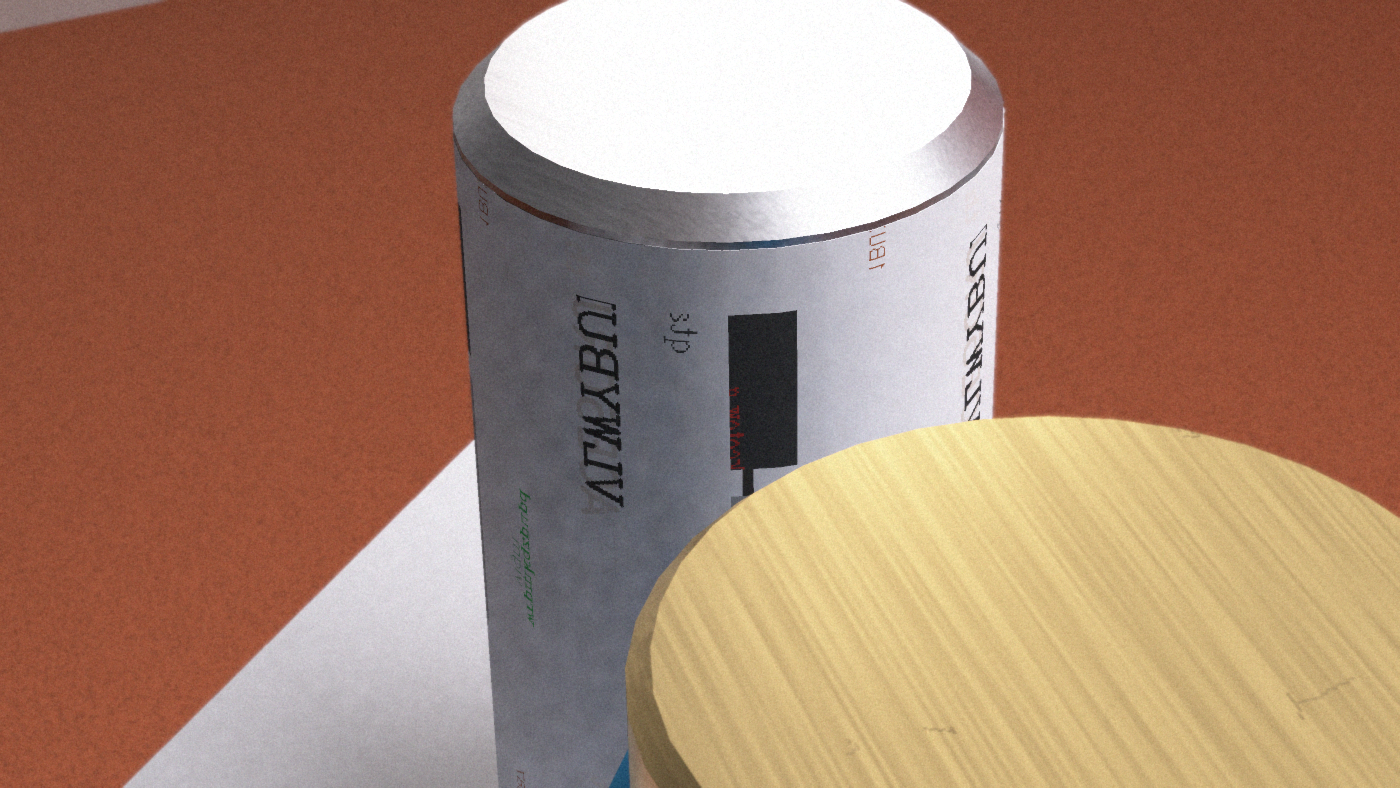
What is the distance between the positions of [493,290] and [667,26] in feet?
0.137

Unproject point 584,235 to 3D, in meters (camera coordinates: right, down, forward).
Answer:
(-0.013, -0.018, 0.344)

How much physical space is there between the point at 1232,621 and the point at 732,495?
12.6 cm

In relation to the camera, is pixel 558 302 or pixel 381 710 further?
pixel 381 710

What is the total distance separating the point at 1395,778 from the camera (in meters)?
0.221

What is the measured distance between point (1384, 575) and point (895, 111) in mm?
127

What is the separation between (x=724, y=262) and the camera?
34.0cm

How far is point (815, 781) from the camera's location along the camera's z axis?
222mm

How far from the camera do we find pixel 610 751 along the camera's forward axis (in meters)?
0.384

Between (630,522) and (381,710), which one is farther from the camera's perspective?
(381,710)

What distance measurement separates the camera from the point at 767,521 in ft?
0.819

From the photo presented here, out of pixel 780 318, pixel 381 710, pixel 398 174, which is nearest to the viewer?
pixel 780 318

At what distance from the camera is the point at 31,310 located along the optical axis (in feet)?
9.981

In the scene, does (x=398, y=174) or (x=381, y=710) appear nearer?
(x=381, y=710)

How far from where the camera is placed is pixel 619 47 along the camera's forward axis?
0.371 meters

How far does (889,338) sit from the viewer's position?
1.156 ft

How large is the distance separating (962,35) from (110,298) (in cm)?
105.2

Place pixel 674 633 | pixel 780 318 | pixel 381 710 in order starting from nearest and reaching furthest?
1. pixel 674 633
2. pixel 780 318
3. pixel 381 710

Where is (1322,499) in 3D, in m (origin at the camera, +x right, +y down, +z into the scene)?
(0.051, 0.009, 0.251)

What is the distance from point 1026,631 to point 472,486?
0.916ft

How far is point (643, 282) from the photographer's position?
1.127 feet

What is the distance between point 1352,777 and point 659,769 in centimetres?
5.0

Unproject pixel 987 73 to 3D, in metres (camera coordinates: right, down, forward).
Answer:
(0.035, -0.039, 0.370)
